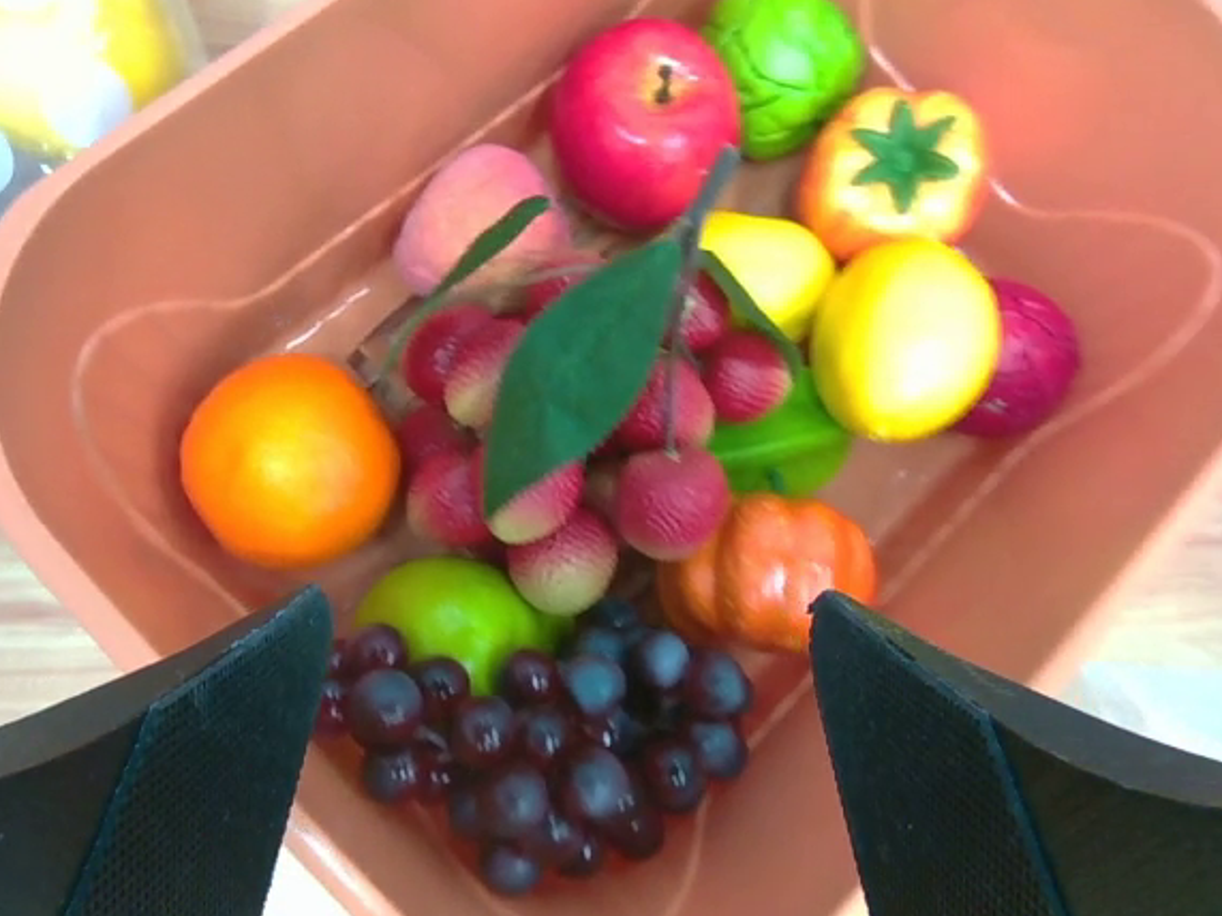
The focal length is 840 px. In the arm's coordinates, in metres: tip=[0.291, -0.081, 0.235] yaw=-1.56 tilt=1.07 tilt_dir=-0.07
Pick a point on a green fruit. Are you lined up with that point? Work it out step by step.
Green fruit: pixel (790, 50)
Spot straight below the gripper: (509, 635)
Error right in the picture ≈ 0.110 m
Error up in the picture ≈ 0.238 m
Picture right, in the arm's axes = (cos(yaw), sin(yaw)) = (cos(-1.56), sin(-1.56)) = (0.011, -1.000)
Picture up, in the arm's axes = (-sin(yaw), cos(yaw)) = (1.000, 0.011)
Move = error right × picture right + error up × picture up = 0.110 × (0.011, -1.000) + 0.238 × (1.000, 0.011) = (0.239, -0.107) m
Target = tip + move = (0.291, -0.081) + (0.239, -0.107) = (0.530, -0.188) m
Distance to move = √(0.239² + (-0.107)²) = 0.262 m
Lined up (within 0.02 m)? 0.262 ≥ 0.02, so no
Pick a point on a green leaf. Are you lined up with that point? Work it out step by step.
Green leaf: pixel (576, 371)
Spot straight below the gripper: (509, 635)
Error right in the picture ≈ 0.012 m
Error up in the picture ≈ 0.069 m
Picture right, in the arm's axes = (cos(yaw), sin(yaw)) = (cos(-1.56), sin(-1.56)) = (0.011, -1.000)
Picture up, in the arm's axes = (-sin(yaw), cos(yaw)) = (1.000, 0.011)
Move = error right × picture right + error up × picture up = 0.012 × (0.011, -1.000) + 0.069 × (1.000, 0.011) = (0.069, -0.011) m
Target = tip + move = (0.291, -0.081) + (0.069, -0.011) = (0.360, -0.092) m
Distance to move = √(0.069² + (-0.011)²) = 0.070 m
Lined up (within 0.02 m)? 0.070 ≥ 0.02, so no
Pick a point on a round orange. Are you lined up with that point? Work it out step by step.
Round orange: pixel (287, 448)
Spot straight below the gripper: (509, 635)
Error right in the picture ≈ -0.073 m
Error up in the picture ≈ 0.058 m
Picture right, in the arm's axes = (cos(yaw), sin(yaw)) = (cos(-1.56), sin(-1.56)) = (0.011, -1.000)
Picture up, in the arm's axes = (-sin(yaw), cos(yaw)) = (1.000, 0.011)
Move = error right × picture right + error up × picture up = -0.073 × (0.011, -1.000) + 0.058 × (1.000, 0.011) = (0.057, 0.074) m
Target = tip + move = (0.291, -0.081) + (0.057, 0.074) = (0.348, -0.007) m
Distance to move = √(0.057² + 0.074²) = 0.093 m
Lined up (within 0.02 m)? 0.093 ≥ 0.02, so no
